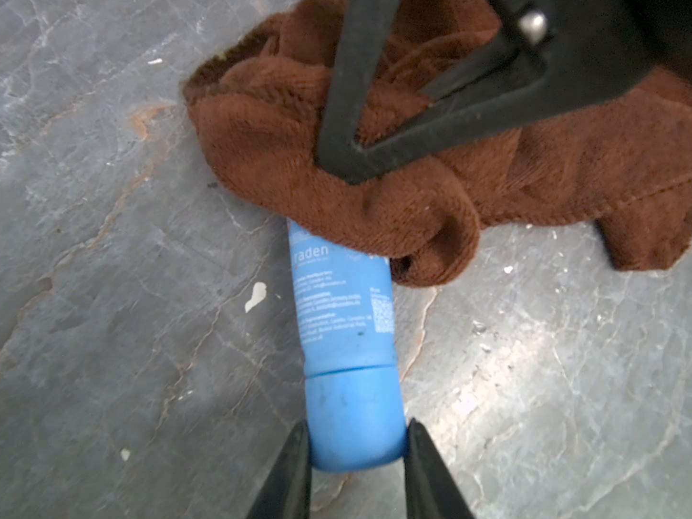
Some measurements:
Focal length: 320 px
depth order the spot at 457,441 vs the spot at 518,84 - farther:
The spot at 457,441.
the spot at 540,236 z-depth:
139 millimeters.
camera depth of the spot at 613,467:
124 millimeters.
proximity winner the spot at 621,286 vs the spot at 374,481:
The spot at 374,481.
